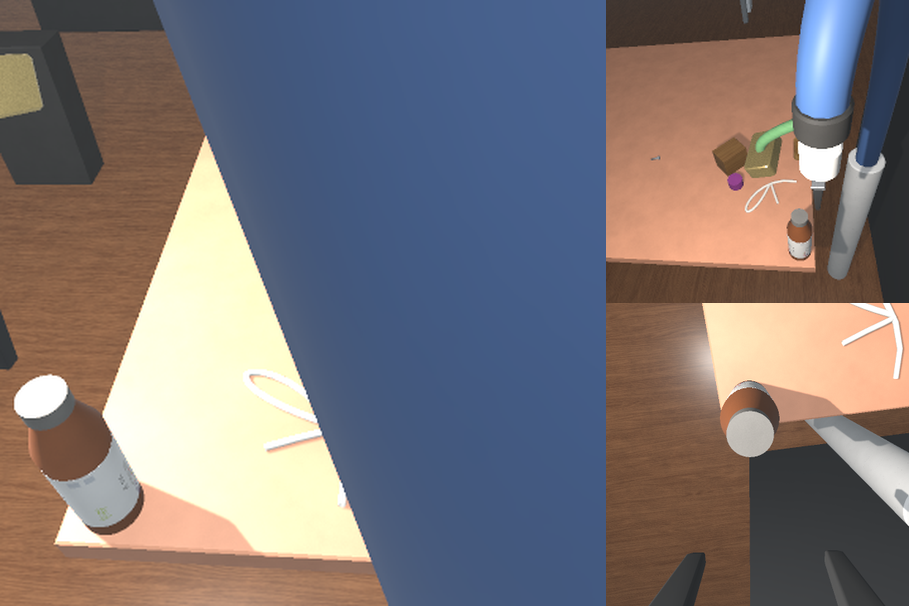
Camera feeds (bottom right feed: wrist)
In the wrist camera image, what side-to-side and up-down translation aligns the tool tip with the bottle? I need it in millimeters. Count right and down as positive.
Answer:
-9, -39
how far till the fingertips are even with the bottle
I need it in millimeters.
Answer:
71
